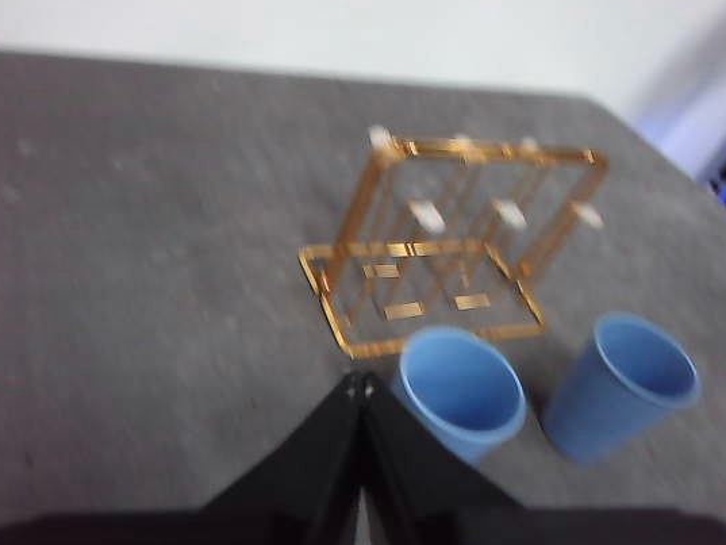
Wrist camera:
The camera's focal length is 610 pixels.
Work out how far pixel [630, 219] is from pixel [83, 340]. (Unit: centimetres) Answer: 68.2 cm
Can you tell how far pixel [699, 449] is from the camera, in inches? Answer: 21.9 in
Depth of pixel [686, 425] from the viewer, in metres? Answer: 0.573 m
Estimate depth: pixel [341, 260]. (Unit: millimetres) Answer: 535 mm
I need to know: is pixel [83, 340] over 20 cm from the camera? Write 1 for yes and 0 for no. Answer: 1
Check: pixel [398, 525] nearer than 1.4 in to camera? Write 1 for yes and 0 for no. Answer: 0
